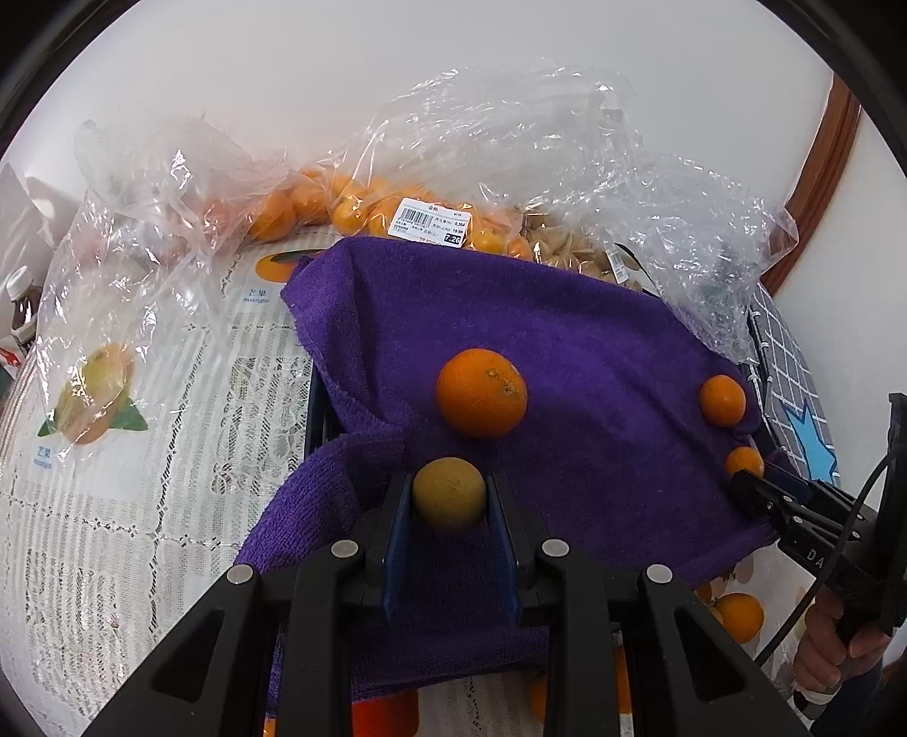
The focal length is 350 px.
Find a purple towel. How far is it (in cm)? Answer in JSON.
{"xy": [567, 352], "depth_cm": 22.2}
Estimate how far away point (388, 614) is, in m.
0.063
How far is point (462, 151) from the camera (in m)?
0.247
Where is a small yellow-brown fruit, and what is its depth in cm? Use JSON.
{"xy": [449, 492], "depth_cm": 10.4}
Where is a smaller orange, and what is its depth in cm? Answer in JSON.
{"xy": [721, 400], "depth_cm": 20.6}
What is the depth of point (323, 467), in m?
0.102
